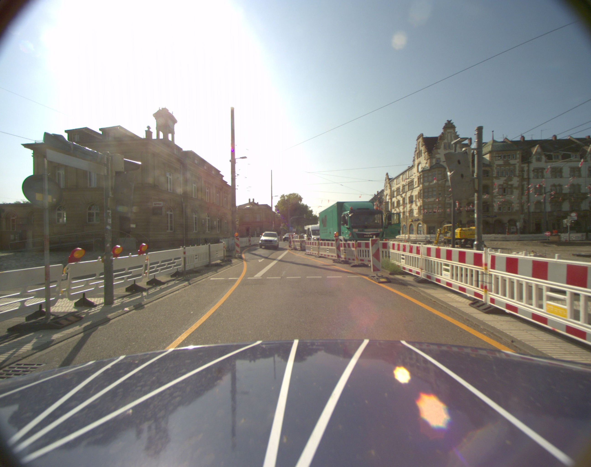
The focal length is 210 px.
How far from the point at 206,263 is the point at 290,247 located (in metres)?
15.1

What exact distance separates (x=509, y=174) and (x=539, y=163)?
8.21 meters

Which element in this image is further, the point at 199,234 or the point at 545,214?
the point at 545,214

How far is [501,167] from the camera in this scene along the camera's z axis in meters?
42.0

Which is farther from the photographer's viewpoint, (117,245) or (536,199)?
(536,199)

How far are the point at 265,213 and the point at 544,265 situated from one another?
6103cm

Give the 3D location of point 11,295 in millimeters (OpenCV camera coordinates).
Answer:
(-4831, 1007, 3518)

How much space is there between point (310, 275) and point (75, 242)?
2503 cm

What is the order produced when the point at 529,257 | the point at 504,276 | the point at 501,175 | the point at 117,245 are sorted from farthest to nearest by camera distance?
1. the point at 501,175
2. the point at 117,245
3. the point at 529,257
4. the point at 504,276

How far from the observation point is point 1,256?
16741mm

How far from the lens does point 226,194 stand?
1471 inches

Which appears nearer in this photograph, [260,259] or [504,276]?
[504,276]

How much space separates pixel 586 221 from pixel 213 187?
7358 cm

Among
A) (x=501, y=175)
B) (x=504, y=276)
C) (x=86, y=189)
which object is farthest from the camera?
(x=501, y=175)

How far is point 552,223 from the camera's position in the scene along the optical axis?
43.6 m

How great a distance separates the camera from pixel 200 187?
27.8 metres

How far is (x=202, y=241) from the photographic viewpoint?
27.1m

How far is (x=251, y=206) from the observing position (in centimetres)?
6926

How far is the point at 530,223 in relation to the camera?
143 feet

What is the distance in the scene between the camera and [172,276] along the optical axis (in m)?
7.56

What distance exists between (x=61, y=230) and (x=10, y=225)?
15906 mm

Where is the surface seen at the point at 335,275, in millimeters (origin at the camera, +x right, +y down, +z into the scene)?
(1535, 1581, 8210)

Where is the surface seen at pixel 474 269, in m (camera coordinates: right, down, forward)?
(3.42, 0.65, 3.99)
